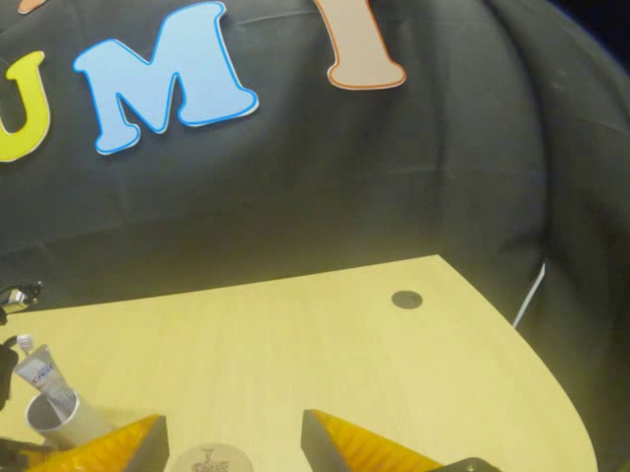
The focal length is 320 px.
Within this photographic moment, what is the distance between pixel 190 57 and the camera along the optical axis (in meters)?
0.48

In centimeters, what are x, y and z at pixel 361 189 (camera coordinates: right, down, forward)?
(9.1, -10.1, 60.2)

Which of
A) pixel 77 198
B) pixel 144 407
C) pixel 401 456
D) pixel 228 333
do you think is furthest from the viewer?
pixel 77 198

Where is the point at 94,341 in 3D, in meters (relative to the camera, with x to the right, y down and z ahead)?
(-0.410, 0.220, 0.459)

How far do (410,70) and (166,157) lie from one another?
514 millimetres

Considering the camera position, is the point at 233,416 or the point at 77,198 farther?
the point at 77,198

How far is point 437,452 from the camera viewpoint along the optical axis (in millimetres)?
255

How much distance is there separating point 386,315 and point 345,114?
0.40 metres

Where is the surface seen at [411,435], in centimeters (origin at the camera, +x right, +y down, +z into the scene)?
(12.9, 24.2, 28.4)

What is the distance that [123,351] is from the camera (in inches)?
17.15

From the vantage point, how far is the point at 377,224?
2.074 ft

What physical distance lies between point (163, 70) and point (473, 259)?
0.77 metres

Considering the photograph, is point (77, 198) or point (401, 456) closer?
point (401, 456)

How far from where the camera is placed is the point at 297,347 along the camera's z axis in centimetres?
45.2

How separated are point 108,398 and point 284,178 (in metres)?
0.52

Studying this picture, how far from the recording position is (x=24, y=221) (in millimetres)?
540

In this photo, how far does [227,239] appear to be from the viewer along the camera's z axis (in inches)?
24.39

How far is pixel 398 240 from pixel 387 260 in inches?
2.13

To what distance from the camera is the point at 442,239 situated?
2.136 feet

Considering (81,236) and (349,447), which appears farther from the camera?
(81,236)

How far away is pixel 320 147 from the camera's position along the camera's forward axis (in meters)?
0.57

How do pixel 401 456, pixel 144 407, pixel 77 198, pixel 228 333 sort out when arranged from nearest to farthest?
pixel 401 456
pixel 144 407
pixel 228 333
pixel 77 198

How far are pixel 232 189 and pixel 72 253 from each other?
1.423ft
